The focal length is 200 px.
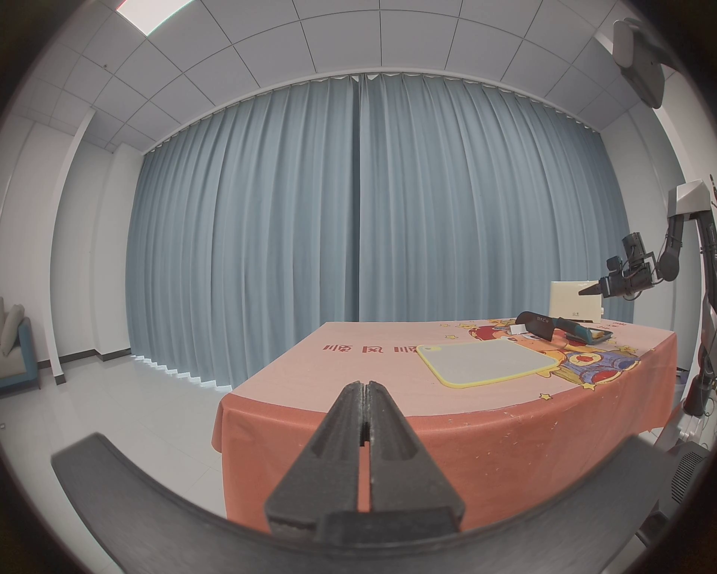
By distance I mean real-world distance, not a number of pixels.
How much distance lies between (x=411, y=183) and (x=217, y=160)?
1775 millimetres

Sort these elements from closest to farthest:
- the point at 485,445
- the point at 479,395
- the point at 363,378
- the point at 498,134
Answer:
1. the point at 485,445
2. the point at 479,395
3. the point at 363,378
4. the point at 498,134

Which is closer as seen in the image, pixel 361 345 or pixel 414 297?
pixel 361 345

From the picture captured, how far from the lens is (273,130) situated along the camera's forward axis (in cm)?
134.0

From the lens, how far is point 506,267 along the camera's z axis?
1134 mm

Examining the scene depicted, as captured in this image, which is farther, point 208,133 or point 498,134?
point 208,133

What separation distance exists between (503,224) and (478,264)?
1.194ft

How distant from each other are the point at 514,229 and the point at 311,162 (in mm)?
1582

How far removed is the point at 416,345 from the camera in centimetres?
46.6

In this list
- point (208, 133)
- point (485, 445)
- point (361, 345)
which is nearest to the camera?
point (485, 445)

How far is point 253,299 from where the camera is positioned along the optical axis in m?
1.340

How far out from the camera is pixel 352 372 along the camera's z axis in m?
0.322

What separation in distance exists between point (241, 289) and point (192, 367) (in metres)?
0.970

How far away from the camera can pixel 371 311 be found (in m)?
1.236

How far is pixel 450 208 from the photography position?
1.178m

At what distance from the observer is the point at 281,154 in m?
1.315

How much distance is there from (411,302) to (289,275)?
836 mm

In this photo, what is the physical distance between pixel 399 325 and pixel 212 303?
148.2 cm

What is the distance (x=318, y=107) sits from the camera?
1301 millimetres

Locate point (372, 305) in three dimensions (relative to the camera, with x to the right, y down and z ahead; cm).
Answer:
(9.9, 12.9, 123.8)

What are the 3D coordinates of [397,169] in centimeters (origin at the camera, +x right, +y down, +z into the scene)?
(28.1, -81.4, 122.4)

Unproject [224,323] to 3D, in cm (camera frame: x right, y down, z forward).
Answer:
(-103.8, 29.8, 132.9)

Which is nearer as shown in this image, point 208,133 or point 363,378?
point 363,378
